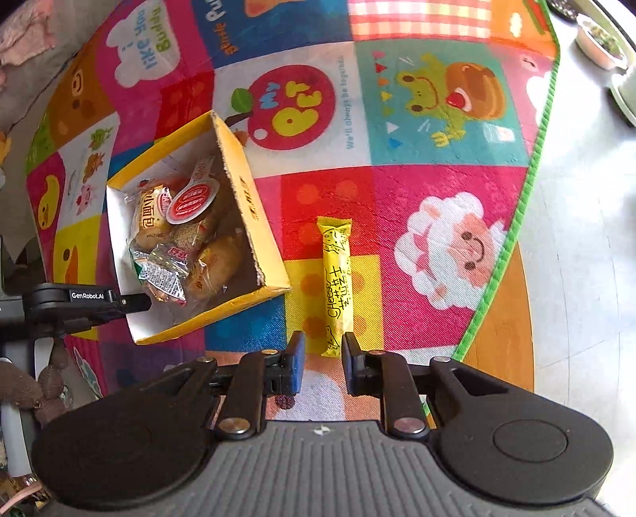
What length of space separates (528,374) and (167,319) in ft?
1.316

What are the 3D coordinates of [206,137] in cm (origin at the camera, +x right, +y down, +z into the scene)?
(-12.2, -13.8, 27.4)

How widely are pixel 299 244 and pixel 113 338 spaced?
0.980ft

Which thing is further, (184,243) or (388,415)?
(184,243)

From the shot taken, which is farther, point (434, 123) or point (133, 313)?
point (434, 123)

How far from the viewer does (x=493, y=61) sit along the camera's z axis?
278 mm

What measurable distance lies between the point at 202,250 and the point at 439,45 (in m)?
0.392

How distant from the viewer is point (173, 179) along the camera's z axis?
1.001 ft

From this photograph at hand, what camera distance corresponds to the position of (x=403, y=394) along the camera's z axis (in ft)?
0.228

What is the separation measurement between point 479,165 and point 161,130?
422 mm

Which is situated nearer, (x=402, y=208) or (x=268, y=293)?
(x=268, y=293)

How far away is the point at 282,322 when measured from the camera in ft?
0.979

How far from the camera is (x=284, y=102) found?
1.053 feet

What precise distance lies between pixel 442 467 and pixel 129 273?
0.333 m

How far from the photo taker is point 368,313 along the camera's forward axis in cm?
28.5

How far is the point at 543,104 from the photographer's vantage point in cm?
26.5

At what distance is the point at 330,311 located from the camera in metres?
0.268

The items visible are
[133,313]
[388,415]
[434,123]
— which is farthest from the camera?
[434,123]

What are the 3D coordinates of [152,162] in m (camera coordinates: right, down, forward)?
(-0.188, -0.117, 0.275)

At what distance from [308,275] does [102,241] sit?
0.320 m

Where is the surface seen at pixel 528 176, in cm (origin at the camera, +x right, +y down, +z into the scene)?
(23.5, -10.5, 26.7)

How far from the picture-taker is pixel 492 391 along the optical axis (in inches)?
2.71

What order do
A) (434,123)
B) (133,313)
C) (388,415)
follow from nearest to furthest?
(388,415)
(133,313)
(434,123)
